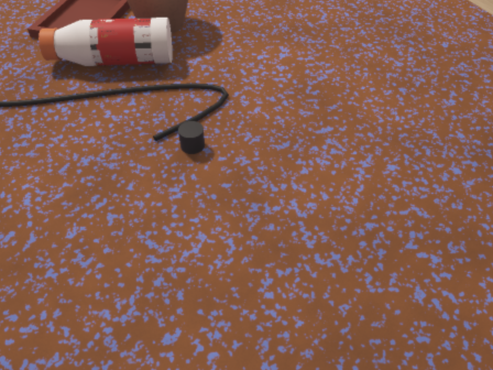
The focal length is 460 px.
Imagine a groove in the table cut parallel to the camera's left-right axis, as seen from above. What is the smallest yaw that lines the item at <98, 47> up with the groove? 4°.
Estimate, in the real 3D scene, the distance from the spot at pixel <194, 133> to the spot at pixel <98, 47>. 5.7 inches.
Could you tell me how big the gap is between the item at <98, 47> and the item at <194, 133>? 3.9 inches.
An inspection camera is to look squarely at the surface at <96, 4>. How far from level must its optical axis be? 90°.
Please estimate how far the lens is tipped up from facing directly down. 41°.
